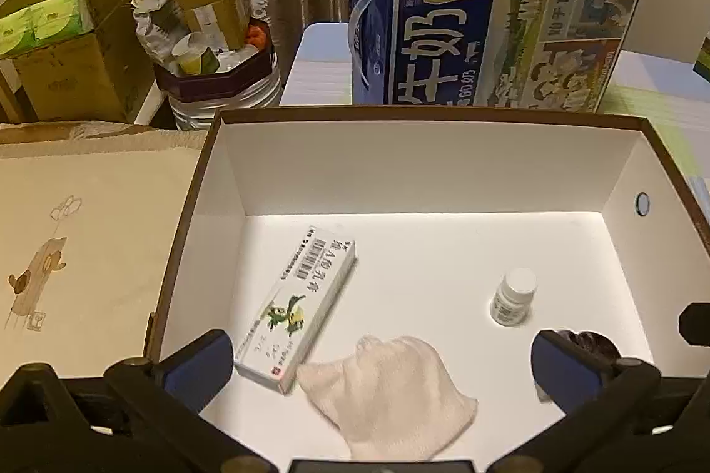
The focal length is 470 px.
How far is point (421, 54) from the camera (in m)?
0.368
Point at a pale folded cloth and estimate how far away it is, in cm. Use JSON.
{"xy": [394, 396], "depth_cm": 25.8}
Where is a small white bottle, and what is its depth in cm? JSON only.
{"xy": [513, 296], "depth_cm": 31.4}
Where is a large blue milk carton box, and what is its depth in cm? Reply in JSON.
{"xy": [494, 18], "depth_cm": 36.0}
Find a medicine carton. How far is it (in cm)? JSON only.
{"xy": [297, 306], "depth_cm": 31.7}
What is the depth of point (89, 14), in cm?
75.2
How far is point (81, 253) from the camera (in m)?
0.699
